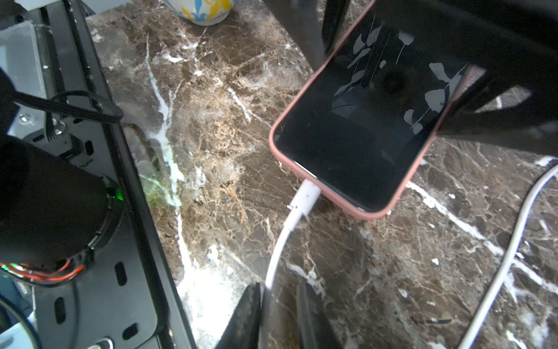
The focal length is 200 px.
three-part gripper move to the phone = right: 0.039 m, up: 0.062 m, forward: 0.038 m
